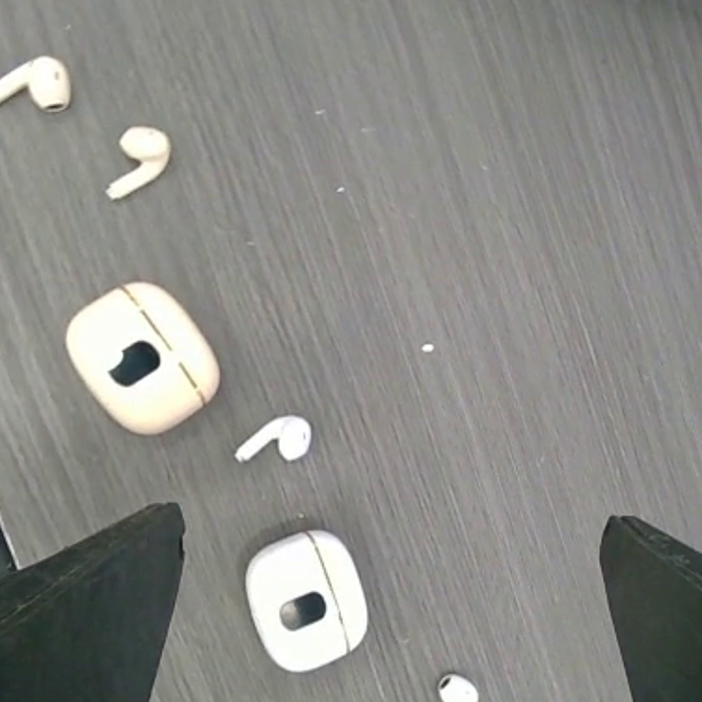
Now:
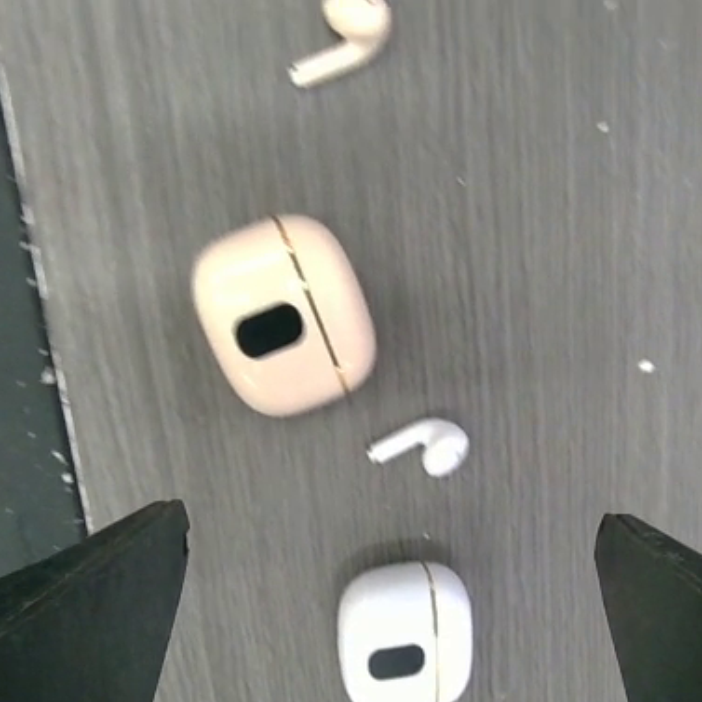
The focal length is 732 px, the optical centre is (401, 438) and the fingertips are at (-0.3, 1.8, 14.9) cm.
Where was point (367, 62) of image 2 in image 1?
[160, 174]
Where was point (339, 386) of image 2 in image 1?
[200, 401]
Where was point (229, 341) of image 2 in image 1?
[105, 379]
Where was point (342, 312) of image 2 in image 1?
[188, 345]
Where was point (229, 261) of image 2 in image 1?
[92, 321]
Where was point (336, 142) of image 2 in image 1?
[152, 233]
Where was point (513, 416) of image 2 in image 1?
[340, 405]
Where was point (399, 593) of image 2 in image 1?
[289, 555]
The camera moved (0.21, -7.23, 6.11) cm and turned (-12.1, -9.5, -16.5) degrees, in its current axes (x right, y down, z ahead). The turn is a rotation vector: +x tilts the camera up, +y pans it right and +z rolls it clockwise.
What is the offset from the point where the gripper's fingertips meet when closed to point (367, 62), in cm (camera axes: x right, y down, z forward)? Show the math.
Same point in image 1: (160, 174)
Lens distortion: small
Corrected for the turn = (160, 174) rotated by (12.1, 9.5, 16.5) degrees = (381, -51)
Disparity in y = -51 - 62 = -113 px
Pixels from centre = -51 - 438 = -489 px
Depth = (focal length · move down - pixels from centre · move ahead) / disparity = (732 · (-7.23) - (-489) · 6.11) / (-113) = (-5292.36 - (-2987.79)) / (-113) = -2304.57 / (-113) = 20.4 cm
Right of the camera = (x - centre x) · depth / focal length = (367 - 401) · 20.4 / 732 = -0.9 cm
Down from the camera = (y - centre y) · depth / focal length = (62 - 438) · 20.4 / 732 = -10.5 cm
Offset = (right, down, depth) - fingertips = (-0.9, -10.5, 20.4) - (-0.3, 1.8, 14.9) = (-0.6, -12.3, 5.5) cm
Between the fingers? no
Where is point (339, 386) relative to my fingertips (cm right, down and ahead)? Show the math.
Same point in image 1: (200, 401)
Lens distortion: small
Corrected for the turn = (200, 401) rotated by (12.1, 9.5, 16.5) degrees = (360, 208)
Disparity in y = 208 - 386 = -178 px
Pixels from centre = 208 - 438 = -230 px
Depth = (focal length · move down - pixels from centre · move ahead) / disparity = (732 · (-7.23) - (-230) · 6.11) / (-178) = (-5292.36 - (-1405.3)) / (-178) = -3887.06 / (-178) = 21.8 cm
Right of the camera = (x - centre x) · depth / focal length = (339 - 401) · 21.8 / 732 = -1.8 cm
Down from the camera = (y - centre y) · depth / focal length = (386 - 438) · 21.8 / 732 = -1.5 cm
Offset = (right, down, depth) - fingertips = (-1.8, -1.5, 21.8) - (-0.3, 1.8, 14.9) = (-1.5, -3.3, 6.9) cm
Between the fingers? no
